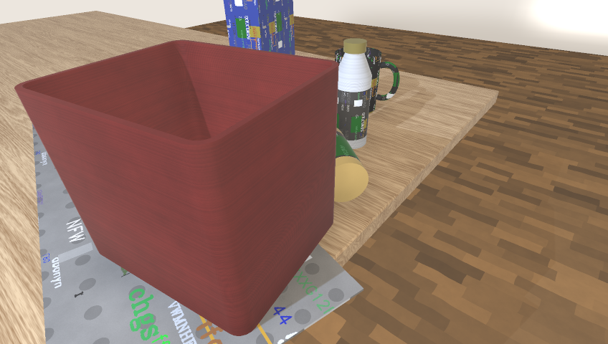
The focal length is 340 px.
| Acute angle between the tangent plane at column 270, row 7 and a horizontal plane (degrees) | 90 |
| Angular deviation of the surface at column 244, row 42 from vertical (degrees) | 0 |
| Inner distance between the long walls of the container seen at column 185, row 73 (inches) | 6.2 |
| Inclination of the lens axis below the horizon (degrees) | 34 |
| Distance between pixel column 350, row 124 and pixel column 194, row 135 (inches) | 8.4 |
